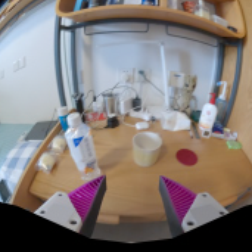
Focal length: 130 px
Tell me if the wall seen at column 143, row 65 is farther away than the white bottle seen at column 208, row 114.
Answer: Yes.
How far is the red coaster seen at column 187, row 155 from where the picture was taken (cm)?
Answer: 46.3cm or so.
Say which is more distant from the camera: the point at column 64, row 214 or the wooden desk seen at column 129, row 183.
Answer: The wooden desk seen at column 129, row 183 sits farther back.
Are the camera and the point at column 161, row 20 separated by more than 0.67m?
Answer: No.
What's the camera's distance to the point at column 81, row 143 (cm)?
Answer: It's roughly 30.3cm from the lens.
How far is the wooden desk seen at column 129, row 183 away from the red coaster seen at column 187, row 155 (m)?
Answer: roughly 0.262m
